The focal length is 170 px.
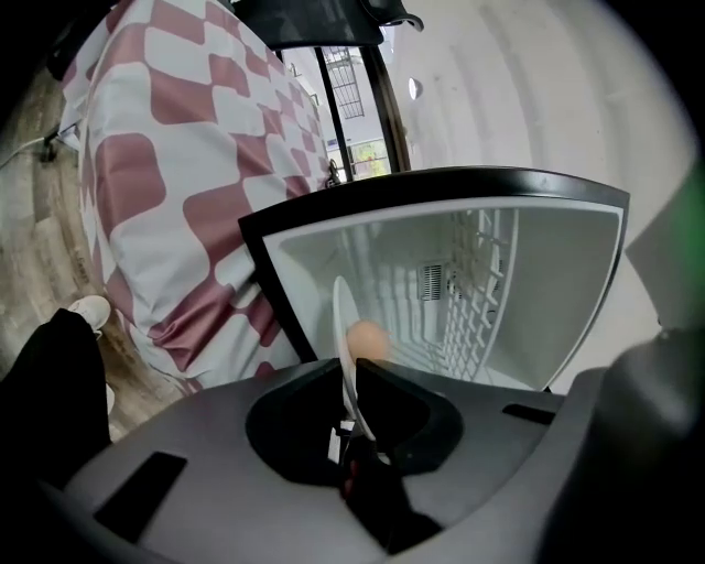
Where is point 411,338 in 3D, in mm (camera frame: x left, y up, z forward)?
(-164, -160, 424)

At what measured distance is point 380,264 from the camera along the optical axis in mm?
342

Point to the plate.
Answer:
(343, 331)

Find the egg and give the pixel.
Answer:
[368, 339]

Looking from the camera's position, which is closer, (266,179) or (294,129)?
(266,179)

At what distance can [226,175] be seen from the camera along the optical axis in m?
0.13

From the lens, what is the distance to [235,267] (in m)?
0.14

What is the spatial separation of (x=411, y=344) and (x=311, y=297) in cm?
35.0

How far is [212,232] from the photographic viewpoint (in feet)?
0.39

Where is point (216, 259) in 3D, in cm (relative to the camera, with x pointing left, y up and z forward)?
(11.7, 1.8, 12.2)

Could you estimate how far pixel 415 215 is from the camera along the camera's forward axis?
104 millimetres

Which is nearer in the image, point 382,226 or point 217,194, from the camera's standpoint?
point 217,194

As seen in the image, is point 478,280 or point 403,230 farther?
point 403,230

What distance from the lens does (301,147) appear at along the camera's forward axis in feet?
0.99

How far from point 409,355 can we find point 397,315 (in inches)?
4.34

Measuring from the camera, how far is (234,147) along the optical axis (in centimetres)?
13.5

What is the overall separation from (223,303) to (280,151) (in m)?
0.26

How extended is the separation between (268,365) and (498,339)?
1.658 feet

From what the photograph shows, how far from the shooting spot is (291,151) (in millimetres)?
262
